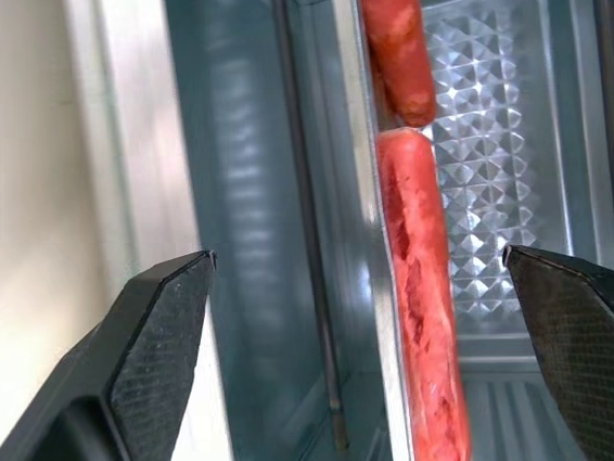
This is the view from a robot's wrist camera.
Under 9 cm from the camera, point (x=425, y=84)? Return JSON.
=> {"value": false}
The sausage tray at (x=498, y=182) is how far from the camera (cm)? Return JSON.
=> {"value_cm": 26.0}
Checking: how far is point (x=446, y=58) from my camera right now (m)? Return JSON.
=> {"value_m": 0.257}
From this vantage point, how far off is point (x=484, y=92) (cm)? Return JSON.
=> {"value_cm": 25.4}
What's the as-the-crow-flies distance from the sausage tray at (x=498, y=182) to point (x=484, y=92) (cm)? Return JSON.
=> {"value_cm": 5.5}
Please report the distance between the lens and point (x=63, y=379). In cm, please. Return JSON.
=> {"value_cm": 5.9}
